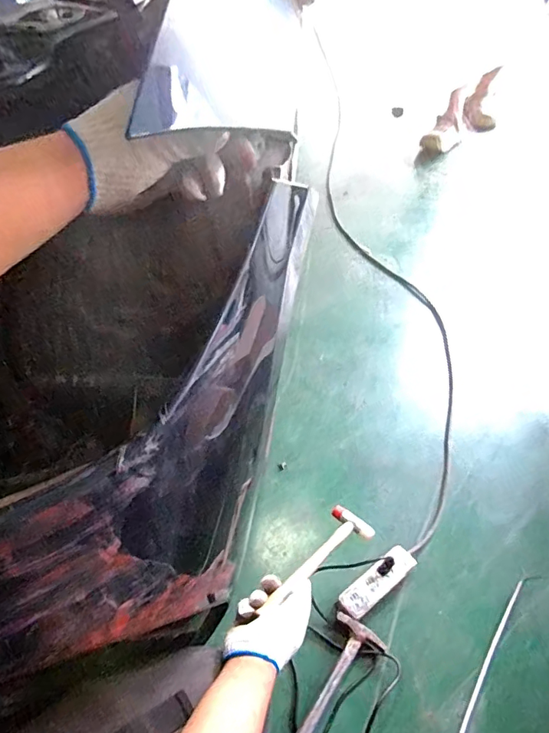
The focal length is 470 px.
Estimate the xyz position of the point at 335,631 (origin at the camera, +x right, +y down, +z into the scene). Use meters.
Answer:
(0.110, 0.483, 0.782)

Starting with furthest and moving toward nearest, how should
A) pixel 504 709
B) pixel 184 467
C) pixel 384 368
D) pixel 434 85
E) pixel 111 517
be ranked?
pixel 434 85 > pixel 384 368 > pixel 504 709 > pixel 184 467 > pixel 111 517

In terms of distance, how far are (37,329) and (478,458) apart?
0.96m

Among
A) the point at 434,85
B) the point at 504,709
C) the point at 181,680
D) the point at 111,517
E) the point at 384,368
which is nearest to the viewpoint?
the point at 111,517

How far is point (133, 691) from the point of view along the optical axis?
477 mm

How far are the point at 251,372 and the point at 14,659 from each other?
1.090 feet

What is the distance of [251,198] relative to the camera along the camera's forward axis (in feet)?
1.65

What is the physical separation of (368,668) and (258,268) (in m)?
0.70

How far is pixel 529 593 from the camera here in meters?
0.87

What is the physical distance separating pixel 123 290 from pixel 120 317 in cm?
2.9

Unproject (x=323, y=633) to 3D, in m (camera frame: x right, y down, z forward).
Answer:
(0.090, 0.487, 0.782)

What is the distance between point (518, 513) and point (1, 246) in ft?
3.42

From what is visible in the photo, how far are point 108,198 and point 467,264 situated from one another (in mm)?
1515

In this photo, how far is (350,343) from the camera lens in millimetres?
1315

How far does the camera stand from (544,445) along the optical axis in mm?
1156

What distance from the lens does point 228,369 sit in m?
0.46

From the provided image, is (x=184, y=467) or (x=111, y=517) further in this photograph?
(x=184, y=467)

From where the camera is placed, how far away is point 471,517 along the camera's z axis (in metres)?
0.97

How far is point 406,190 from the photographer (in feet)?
6.43

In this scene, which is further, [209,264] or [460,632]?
[460,632]

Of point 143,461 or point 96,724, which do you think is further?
point 96,724

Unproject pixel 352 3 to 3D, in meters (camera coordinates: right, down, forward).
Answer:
(0.258, -1.170, 1.838)

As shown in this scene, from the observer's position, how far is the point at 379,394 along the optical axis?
1188mm
